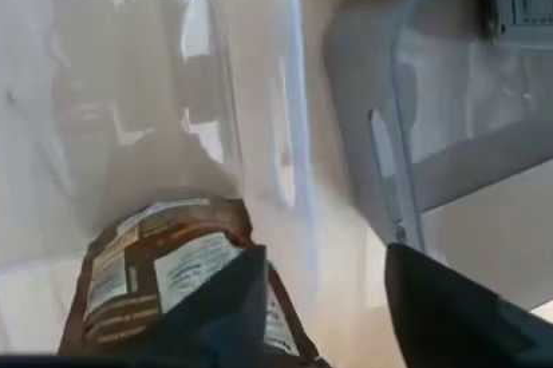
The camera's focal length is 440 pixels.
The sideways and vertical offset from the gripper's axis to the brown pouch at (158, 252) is 58mm left and 24mm down.
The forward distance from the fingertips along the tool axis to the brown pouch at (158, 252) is 49mm.
